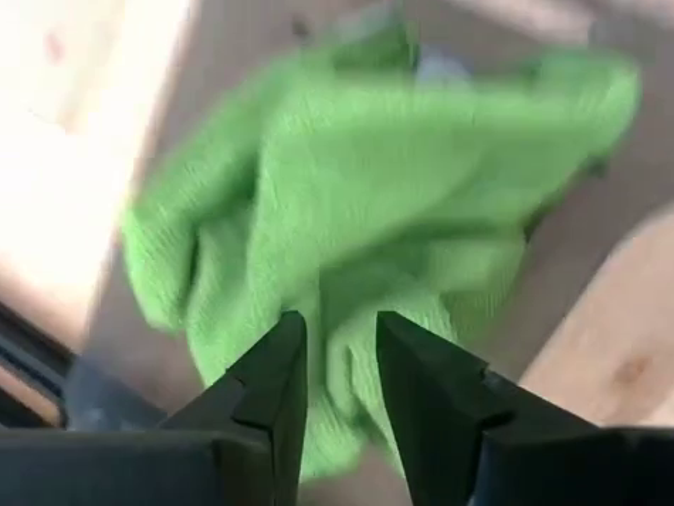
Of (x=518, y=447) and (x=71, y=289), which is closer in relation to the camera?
(x=518, y=447)

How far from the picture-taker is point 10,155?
22.9 centimetres

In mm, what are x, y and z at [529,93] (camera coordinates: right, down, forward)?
(49, -41, 121)

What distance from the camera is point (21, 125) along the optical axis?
0.736 ft

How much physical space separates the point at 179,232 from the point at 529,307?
15.2cm

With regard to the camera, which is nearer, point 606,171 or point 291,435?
point 291,435

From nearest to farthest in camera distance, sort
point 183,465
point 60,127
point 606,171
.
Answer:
point 183,465 < point 606,171 < point 60,127

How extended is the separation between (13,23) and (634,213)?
29.7 cm

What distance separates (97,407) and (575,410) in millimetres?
240

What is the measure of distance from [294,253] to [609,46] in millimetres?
149

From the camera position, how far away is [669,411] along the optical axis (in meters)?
0.21

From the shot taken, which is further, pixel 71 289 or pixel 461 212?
pixel 71 289

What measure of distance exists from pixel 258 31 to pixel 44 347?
0.20m

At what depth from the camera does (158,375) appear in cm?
24.2

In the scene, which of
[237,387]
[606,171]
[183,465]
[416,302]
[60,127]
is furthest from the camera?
[60,127]

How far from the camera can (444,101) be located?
0.12 meters

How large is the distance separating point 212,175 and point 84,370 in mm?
178

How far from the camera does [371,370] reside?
13.6cm

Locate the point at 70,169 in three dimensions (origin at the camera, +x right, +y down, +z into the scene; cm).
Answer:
(-13.8, -4.3, 22.6)

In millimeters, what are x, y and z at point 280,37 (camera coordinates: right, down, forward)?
(-25, -93, 199)

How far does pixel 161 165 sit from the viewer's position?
0.715ft

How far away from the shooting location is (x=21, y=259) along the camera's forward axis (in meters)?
0.24

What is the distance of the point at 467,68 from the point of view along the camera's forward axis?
191 mm
